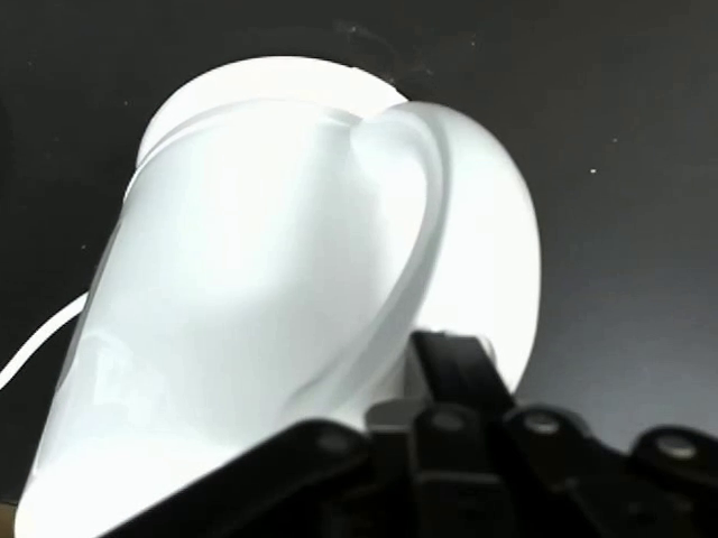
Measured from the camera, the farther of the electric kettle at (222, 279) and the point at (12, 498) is the point at (12, 498).
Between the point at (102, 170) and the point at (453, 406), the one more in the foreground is the point at (453, 406).
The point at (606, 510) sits 4 in from the camera.
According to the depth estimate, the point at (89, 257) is 15 in from the camera.
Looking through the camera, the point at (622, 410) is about 17 in away.
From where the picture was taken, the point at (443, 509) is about 4 in away.
